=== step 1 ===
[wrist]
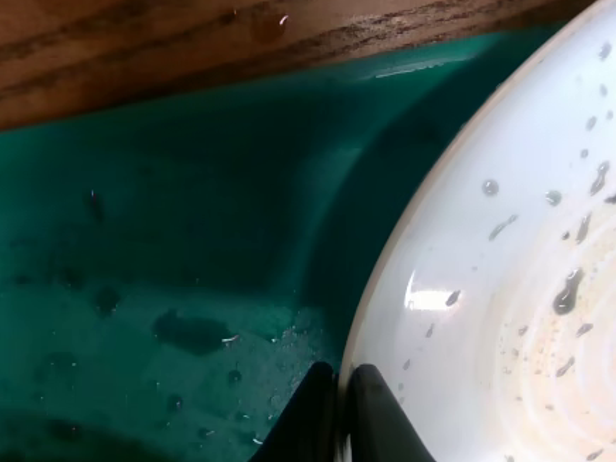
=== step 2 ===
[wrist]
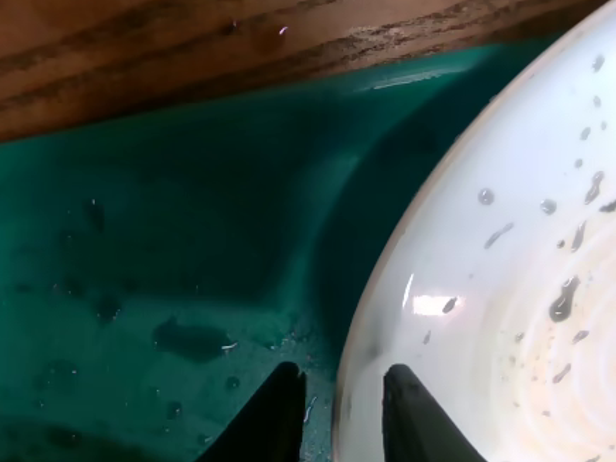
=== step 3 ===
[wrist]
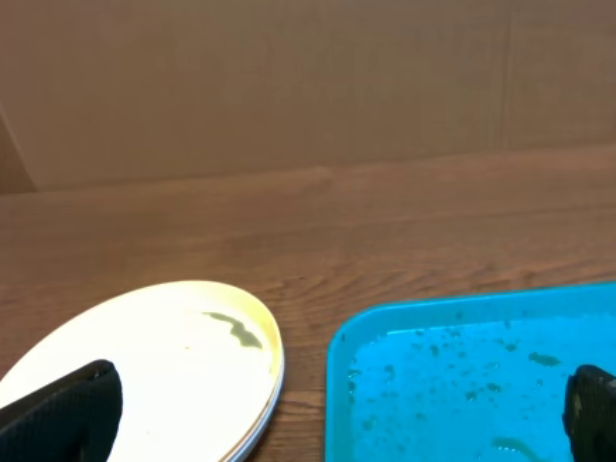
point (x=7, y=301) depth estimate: 17.9 inches
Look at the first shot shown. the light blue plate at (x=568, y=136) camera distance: 3.7 inches
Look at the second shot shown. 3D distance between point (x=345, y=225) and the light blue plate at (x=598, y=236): 2.3 inches
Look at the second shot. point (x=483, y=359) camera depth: 4.2 inches
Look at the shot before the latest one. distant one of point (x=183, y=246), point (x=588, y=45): Point (x=183, y=246)
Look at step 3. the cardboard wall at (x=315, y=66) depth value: 22.3 inches
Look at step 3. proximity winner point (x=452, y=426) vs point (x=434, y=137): Point (x=452, y=426)
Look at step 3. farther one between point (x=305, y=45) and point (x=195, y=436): Point (x=305, y=45)
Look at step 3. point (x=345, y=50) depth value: 21.7 inches
